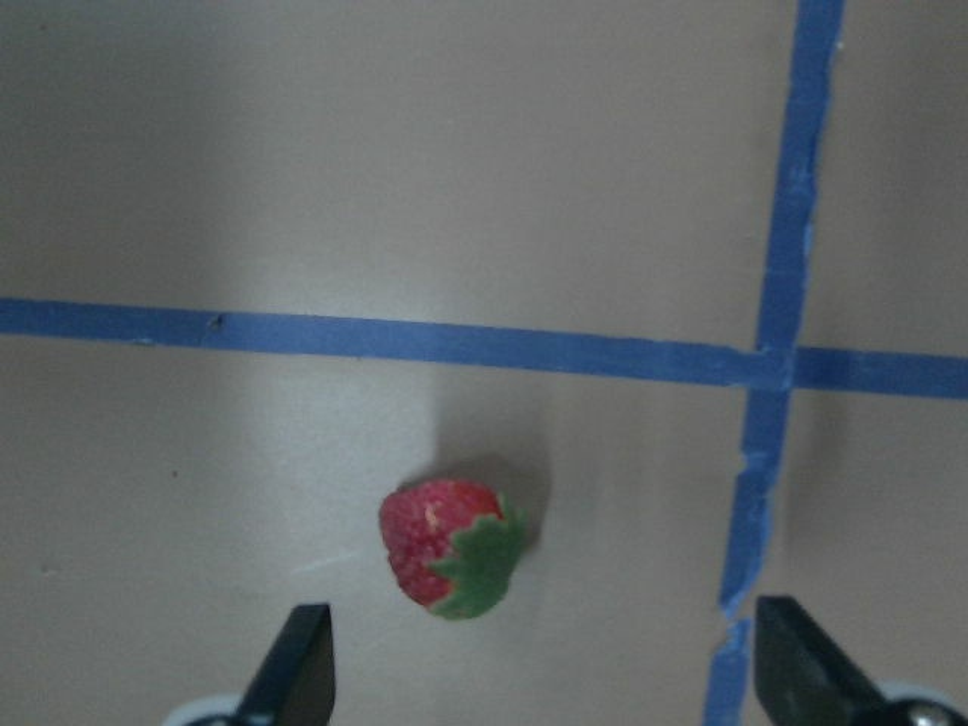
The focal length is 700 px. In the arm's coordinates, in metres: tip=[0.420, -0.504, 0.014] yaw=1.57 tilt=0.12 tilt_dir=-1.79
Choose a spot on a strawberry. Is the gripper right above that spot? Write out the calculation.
Strawberry: at (451, 533)
Going straight down, the gripper lands at: (543, 587)
Error right in the image ≈ -0.020 m
Error up in the image ≈ 0.019 m
Image right, in the arm's axes = (cos(yaw), sin(yaw)) = (cos(1.57), sin(1.57)) = (0.001, 1.000)
Image up, in the arm's axes = (-sin(yaw), cos(yaw)) = (-1.000, 0.001)
Move = error right × image right + error up × image up = -0.020 × (0.001, 1.000) + 0.019 × (-1.000, 0.001) = (-0.019, -0.020) m
Target = tip + move = (0.420, -0.504) + (-0.019, -0.020) = (0.401, -0.524) m
Distance to move = √((-0.019)² + (-0.020)²) = 0.028 m
Lined up (within 0.02 m)? 0.028 ≥ 0.02, so no
